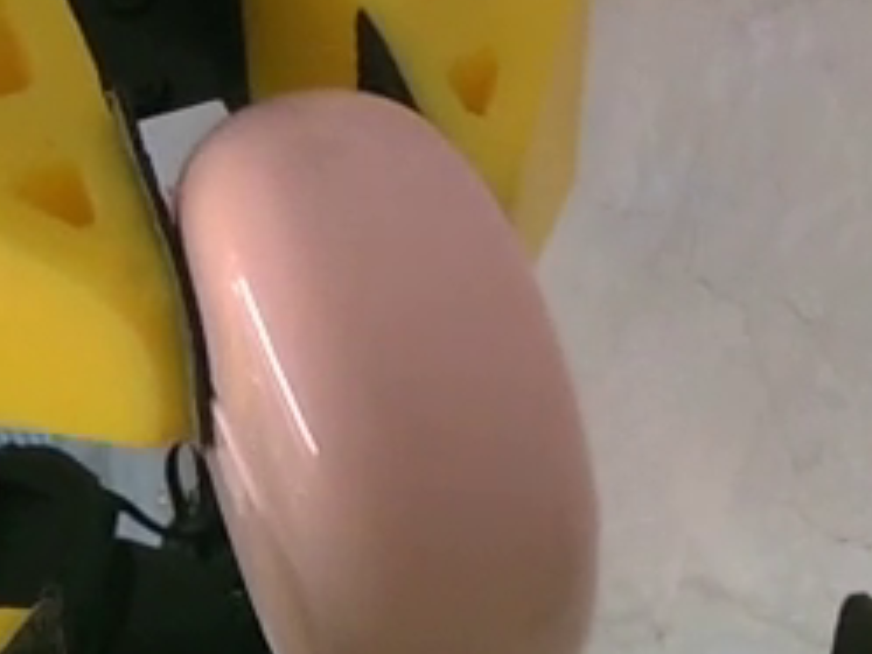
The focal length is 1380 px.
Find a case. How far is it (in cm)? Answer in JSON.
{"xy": [390, 417], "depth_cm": 8.3}
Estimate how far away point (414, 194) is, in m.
0.09
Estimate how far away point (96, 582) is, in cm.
55.3
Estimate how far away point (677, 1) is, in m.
0.54
